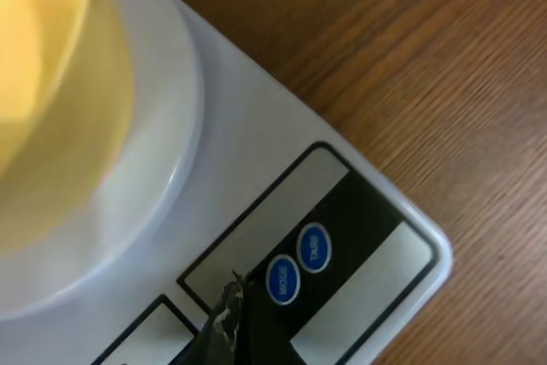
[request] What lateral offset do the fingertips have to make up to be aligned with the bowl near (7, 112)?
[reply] Left 79 mm.
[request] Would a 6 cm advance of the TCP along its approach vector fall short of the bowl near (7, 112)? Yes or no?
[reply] No.
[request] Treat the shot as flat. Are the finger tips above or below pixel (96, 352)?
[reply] Above.
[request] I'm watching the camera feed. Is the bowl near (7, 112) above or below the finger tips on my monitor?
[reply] Above.
